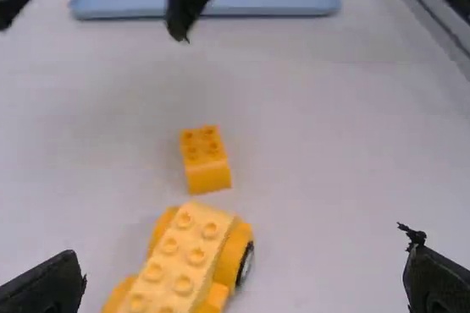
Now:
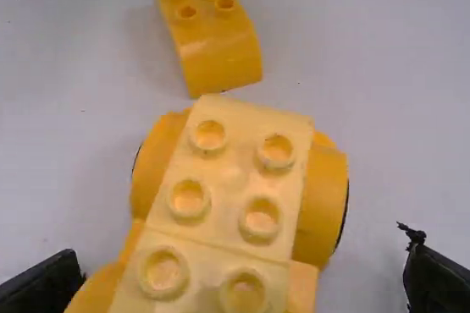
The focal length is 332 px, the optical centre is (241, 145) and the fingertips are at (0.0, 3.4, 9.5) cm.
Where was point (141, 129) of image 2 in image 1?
[157, 211]
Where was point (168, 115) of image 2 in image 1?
[171, 207]
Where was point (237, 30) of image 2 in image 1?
[217, 161]
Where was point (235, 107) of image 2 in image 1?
[199, 208]
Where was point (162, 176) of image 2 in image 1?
[161, 237]
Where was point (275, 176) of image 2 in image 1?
[208, 240]
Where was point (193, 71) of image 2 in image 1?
[192, 181]
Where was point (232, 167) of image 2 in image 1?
[190, 235]
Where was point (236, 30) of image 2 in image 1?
[216, 162]
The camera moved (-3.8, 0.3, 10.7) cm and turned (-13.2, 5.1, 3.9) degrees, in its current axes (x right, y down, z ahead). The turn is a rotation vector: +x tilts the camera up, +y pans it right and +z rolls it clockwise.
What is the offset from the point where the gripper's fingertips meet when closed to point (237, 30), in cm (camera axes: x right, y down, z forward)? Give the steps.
Same point in image 1: (217, 161)
Lens distortion: small
Without the rotation = (217, 161) rotated by (13.2, -5.1, -3.9) degrees = (185, 86)
Parallax in y = 86 - 30 = 56 px
Pixels from centre = 86 - 145 = -59 px
Depth = (focal length * move down - pixels from centre * move ahead) / parallax = (332 * 0.3 - (-59) * 10.7) / 56 = (99.6 - (-631.3)) / 56 = 730.9 / 56 = 13.1 cm
Right of the camera = (x - centre x) * depth / focal length = (237 - 241) * 13.1 / 332 = -0.2 cm
Down from the camera = (y - centre y) * depth / focal length = (30 - 145) * 13.1 / 332 = -4.5 cm
Offset = (right, down, depth) - fingertips = (-0.2, -4.5, 13.1) - (0.0, 3.4, 9.5) = (-0.2, -7.9, 3.6) cm
Is that point where the fingertips would close? no
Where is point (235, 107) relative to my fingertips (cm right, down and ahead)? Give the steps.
Same point in image 1: (199, 208)
Lens distortion: small
Without the rotation = (199, 208) rotated by (13.2, -5.1, -3.9) degrees = (171, 135)
Parallax in x = 171 - 235 = -64 px
Pixels from centre = 171 - 241 = -70 px
Depth = (focal length * move right - pixels from centre * move ahead) / parallax = (332 * (-3.8) - (-70) * 10.7) / (-64) = (-1261.6 - (-749)) / (-64) = -512.6 / (-64) = 8.0 cm
Right of the camera = (x - centre x) * depth / focal length = (235 - 241) * 8.0 / 332 = -0.1 cm
Down from the camera = (y - centre y) * depth / focal length = (107 - 145) * 8.0 / 332 = -0.9 cm
Offset = (right, down, depth) - fingertips = (-0.1, -0.9, 8.0) - (0.0, 3.4, 9.5) = (-0.1, -4.3, -1.5) cm
Is that point where the fingertips would close? no
